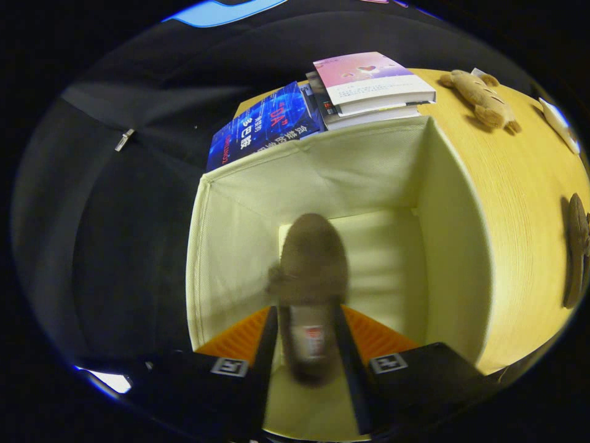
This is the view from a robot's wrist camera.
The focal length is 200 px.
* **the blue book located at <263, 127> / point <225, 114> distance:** 464 millimetres
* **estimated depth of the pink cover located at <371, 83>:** 218 millimetres
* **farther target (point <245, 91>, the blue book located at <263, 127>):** Point <245, 91>
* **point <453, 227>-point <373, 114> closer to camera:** Point <453, 227>
